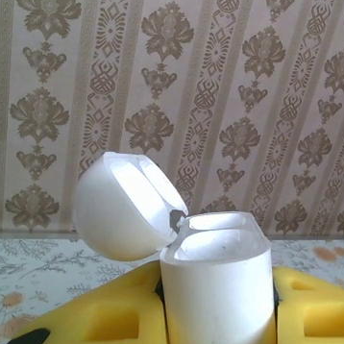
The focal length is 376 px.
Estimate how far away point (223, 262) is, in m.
0.07
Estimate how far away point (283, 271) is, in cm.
8.6
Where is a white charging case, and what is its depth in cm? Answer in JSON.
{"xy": [222, 302], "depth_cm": 6.7}
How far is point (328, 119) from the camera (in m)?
0.62
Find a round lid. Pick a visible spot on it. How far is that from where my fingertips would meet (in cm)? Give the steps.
Where the fingertips would meet: at (221, 285), depth ≈ 9.4 cm
Round lid: at (123, 206), depth ≈ 7.0 cm
Forward = object depth - fingertip depth = 7.0 - 9.4 = -2.4 cm
Right of the fingertips ≈ -1.9 cm
Down from the fingertips ≈ -2.4 cm
Straight-line distance = √(forward² + right² + down²) = √((-2.4)² + (-1.9)² + (-2.4)²) = 3.9 cm
